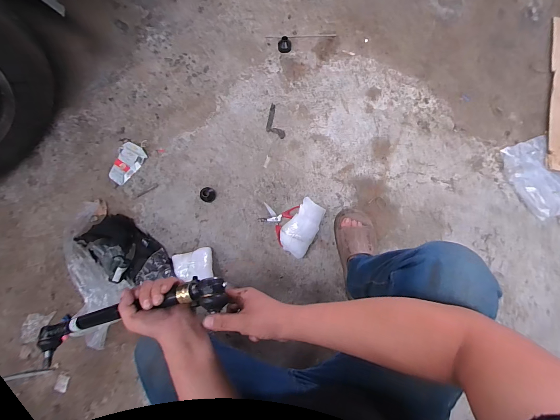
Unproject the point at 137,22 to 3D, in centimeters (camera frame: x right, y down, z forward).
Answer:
(-48.7, -64.2, 100.4)

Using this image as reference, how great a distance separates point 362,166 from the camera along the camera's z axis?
0.889m

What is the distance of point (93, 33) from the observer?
0.929m

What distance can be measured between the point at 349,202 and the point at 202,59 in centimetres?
65.9

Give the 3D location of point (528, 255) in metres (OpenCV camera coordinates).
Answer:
(0.722, 0.133, 0.851)

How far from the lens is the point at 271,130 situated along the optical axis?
91.2 cm

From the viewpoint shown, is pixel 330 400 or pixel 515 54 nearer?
pixel 330 400

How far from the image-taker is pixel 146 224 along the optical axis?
33.16 inches

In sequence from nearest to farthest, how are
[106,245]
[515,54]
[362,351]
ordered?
[362,351] < [106,245] < [515,54]

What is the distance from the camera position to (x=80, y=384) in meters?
0.800

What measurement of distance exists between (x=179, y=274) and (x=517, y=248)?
0.962 metres

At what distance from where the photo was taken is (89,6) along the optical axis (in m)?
0.965

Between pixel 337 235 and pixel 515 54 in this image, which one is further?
pixel 515 54

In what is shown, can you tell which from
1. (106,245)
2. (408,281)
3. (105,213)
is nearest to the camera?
(408,281)

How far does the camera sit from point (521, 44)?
0.949 m

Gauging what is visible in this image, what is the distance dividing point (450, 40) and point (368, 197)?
1.964 feet

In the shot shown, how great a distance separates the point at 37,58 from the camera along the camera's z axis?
752mm

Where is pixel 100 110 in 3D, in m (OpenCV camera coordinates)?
(-0.536, -0.298, 0.878)

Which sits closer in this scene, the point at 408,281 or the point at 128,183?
the point at 408,281

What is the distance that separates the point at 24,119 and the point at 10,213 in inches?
10.16

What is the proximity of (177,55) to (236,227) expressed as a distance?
0.590 m

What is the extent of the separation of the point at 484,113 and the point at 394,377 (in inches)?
34.34

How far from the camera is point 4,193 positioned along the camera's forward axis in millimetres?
817
